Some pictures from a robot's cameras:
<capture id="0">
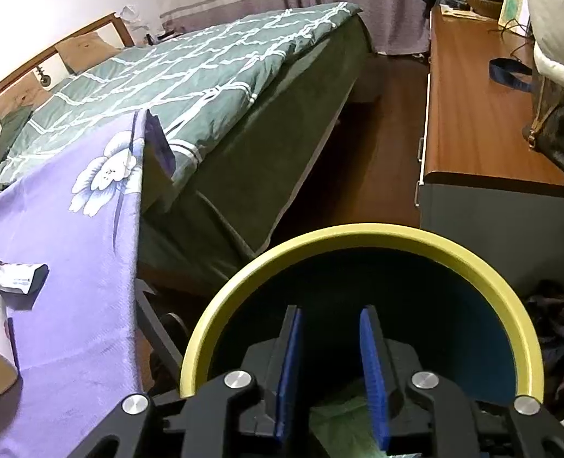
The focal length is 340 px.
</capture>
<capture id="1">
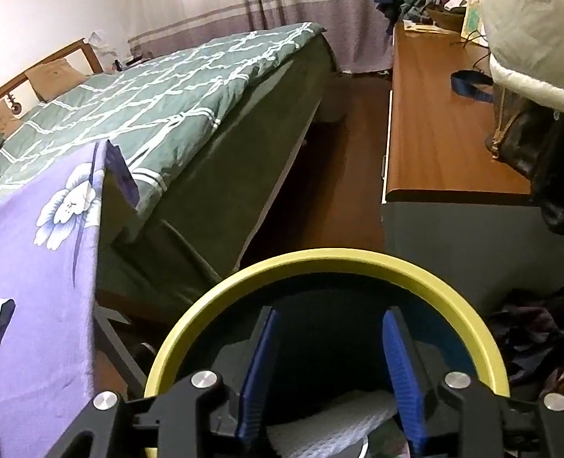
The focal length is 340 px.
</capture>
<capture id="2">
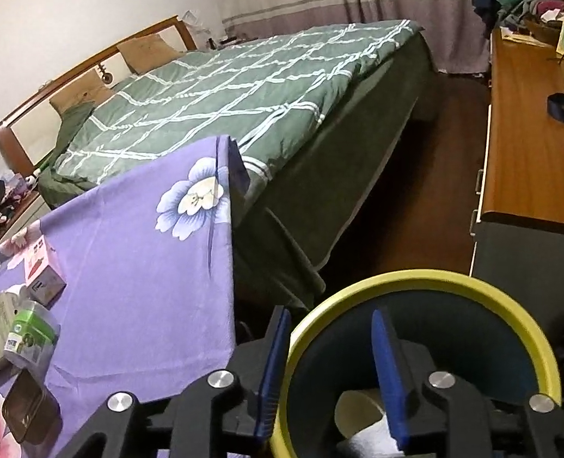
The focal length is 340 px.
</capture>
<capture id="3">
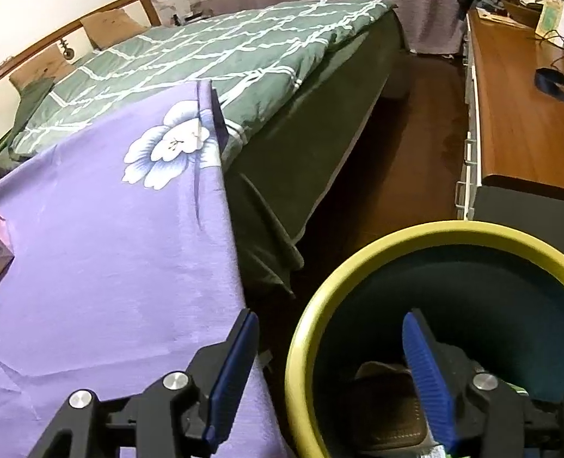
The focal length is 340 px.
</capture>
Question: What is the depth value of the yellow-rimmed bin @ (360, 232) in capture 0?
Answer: 25.3cm, roughly.

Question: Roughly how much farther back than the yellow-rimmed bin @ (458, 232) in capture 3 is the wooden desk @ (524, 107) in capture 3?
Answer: Around 31.7cm deeper.

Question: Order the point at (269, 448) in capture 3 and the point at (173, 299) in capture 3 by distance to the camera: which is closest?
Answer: The point at (269, 448) in capture 3, by the look of it.

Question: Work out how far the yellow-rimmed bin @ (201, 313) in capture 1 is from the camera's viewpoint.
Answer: 24.4cm or so.

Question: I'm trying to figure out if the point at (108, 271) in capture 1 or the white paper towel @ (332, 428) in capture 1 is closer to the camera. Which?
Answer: The white paper towel @ (332, 428) in capture 1 is closer.

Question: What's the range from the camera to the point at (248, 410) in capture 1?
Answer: It's 6.9cm away.

